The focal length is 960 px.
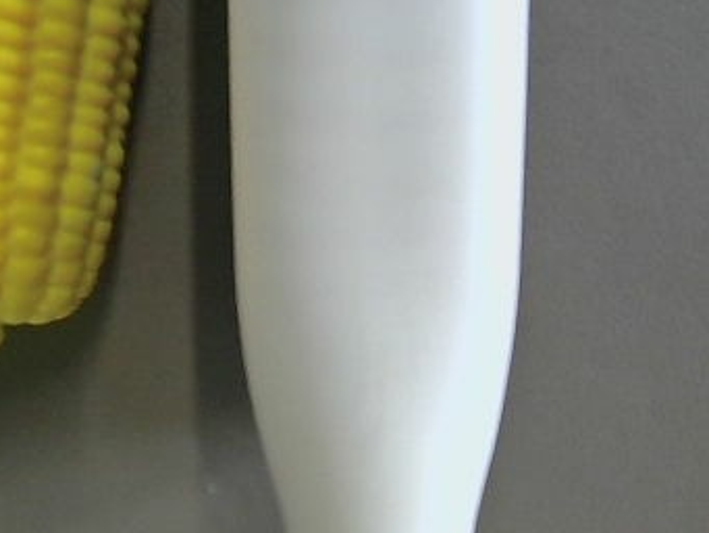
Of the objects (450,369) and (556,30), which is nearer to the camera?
(450,369)

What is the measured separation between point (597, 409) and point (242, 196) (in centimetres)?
9.4

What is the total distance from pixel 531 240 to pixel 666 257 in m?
0.025

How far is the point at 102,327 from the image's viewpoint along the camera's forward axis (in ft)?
0.650

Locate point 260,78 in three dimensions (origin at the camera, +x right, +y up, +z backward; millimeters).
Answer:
(-13, 25, -130)

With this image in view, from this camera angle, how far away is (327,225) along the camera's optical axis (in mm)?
125

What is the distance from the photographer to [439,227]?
0.412ft

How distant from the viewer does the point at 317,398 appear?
125mm

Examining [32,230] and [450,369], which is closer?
[450,369]

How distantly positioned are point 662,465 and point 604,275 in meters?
0.039

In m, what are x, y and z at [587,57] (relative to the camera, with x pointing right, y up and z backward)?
(0.043, 0.039, -0.185)

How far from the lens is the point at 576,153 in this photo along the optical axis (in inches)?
7.38

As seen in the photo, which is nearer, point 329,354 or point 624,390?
point 329,354

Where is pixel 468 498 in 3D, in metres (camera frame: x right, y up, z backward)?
(0.015, -0.031, -0.129)

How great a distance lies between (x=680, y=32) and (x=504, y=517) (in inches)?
3.91

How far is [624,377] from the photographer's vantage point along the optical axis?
0.192 m

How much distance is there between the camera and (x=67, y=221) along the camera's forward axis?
0.531ft

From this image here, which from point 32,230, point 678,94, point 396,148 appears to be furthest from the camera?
point 678,94

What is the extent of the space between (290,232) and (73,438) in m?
0.099

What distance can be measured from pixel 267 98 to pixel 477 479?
0.059 meters

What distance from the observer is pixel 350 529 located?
0.405ft

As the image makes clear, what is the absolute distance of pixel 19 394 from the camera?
0.201 meters

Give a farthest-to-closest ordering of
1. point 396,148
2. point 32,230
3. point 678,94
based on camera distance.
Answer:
point 678,94 → point 32,230 → point 396,148
